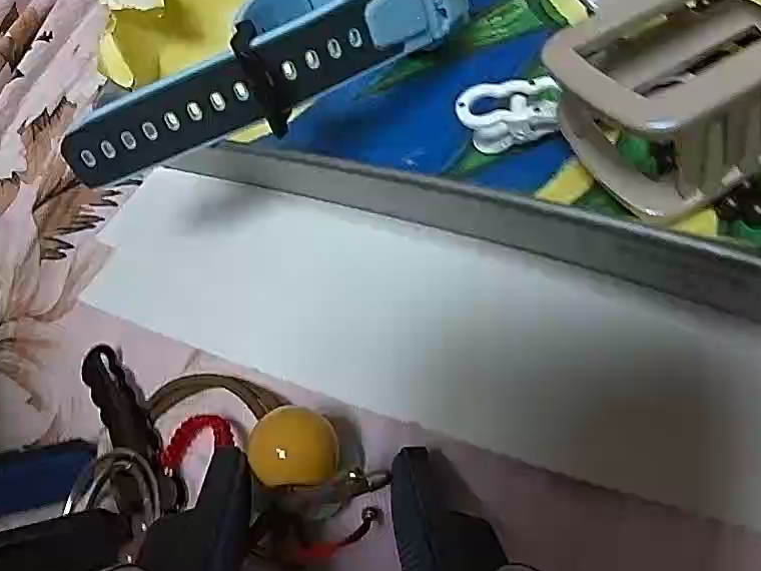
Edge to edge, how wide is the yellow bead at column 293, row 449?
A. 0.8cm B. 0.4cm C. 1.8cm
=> C
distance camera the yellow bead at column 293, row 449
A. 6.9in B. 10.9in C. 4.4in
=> C
